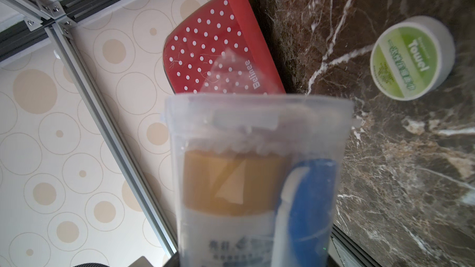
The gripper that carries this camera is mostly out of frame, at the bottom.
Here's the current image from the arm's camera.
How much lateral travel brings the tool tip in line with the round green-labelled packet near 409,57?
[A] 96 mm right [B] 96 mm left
[A]
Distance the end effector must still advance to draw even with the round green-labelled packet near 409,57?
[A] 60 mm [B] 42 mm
[A]
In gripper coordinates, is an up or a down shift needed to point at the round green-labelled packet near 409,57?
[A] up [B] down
[A]
